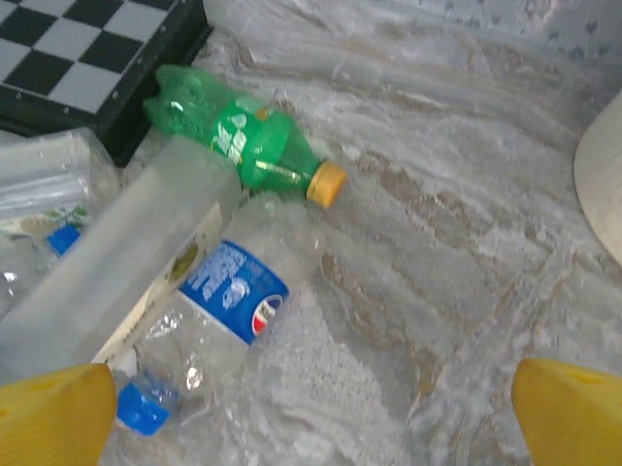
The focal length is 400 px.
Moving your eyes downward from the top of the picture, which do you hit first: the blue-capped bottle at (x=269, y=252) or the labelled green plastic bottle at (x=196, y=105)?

the labelled green plastic bottle

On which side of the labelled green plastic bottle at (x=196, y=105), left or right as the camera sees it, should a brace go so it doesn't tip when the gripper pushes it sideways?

left

